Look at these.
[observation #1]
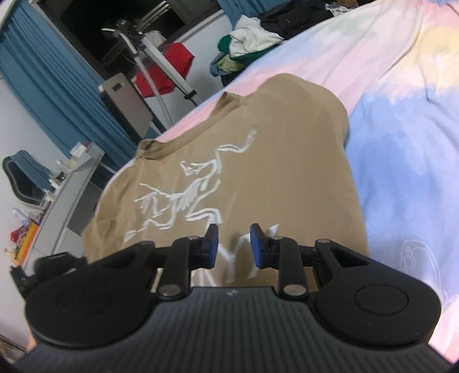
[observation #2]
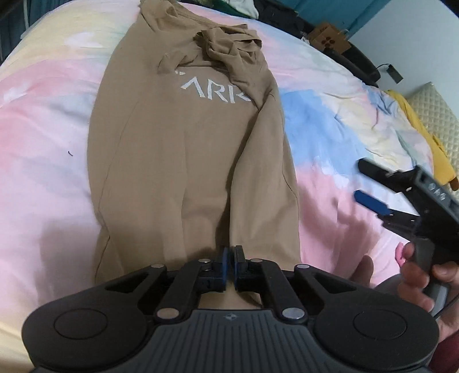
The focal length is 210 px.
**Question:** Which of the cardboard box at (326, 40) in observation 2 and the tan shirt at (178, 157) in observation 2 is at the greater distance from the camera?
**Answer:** The cardboard box

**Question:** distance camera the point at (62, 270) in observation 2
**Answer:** 0.119 metres

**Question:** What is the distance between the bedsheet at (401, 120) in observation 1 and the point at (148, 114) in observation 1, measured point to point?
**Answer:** 1.316 metres

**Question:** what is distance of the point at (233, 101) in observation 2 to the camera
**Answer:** 0.278 metres

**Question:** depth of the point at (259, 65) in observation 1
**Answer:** 0.471 metres

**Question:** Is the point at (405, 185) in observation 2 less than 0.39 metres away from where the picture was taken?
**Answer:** Yes

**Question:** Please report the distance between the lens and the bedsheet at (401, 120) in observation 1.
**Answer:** 0.177 metres

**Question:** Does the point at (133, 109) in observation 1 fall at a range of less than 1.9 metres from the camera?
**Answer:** Yes

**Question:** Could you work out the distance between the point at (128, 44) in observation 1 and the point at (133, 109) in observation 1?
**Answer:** 0.389 metres

